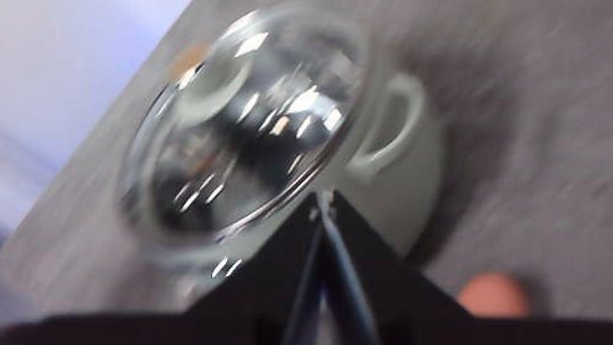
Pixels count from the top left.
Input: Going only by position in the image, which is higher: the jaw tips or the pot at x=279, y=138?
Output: the pot at x=279, y=138
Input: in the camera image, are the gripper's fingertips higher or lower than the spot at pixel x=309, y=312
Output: higher
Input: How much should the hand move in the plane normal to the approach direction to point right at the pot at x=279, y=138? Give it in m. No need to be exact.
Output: 0.04m left, then 0.14m down
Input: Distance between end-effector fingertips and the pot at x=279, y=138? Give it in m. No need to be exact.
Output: 0.37m
